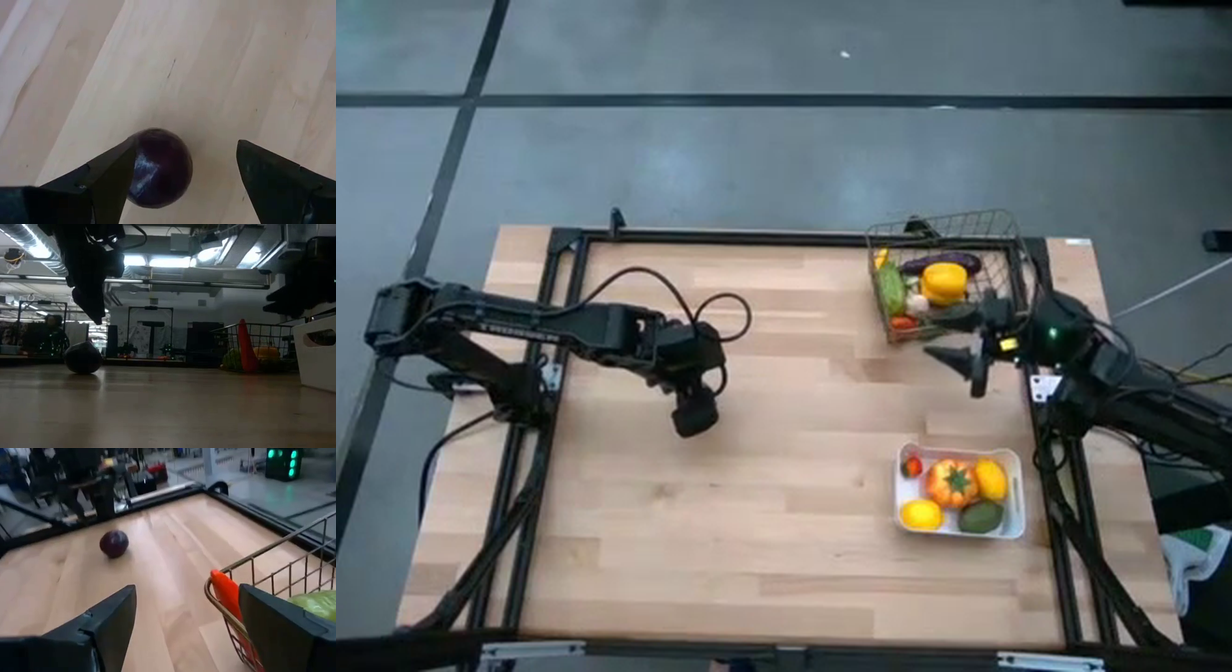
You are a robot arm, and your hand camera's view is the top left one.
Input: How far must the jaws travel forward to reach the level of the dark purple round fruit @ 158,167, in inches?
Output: About 1.5 inches
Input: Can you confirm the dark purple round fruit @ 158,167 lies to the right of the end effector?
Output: No
